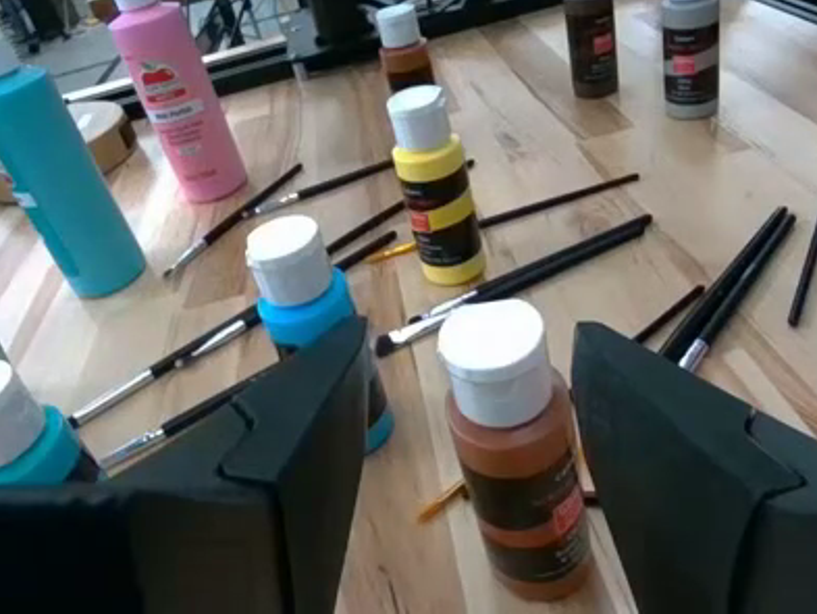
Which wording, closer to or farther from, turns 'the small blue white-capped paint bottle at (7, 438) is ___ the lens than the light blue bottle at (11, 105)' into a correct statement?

closer to

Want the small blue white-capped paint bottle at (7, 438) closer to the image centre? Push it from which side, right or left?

left

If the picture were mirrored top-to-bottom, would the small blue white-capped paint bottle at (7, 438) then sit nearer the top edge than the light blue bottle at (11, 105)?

yes

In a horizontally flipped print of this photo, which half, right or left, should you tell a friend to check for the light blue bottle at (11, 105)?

right

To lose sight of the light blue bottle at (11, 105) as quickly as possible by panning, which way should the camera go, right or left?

right

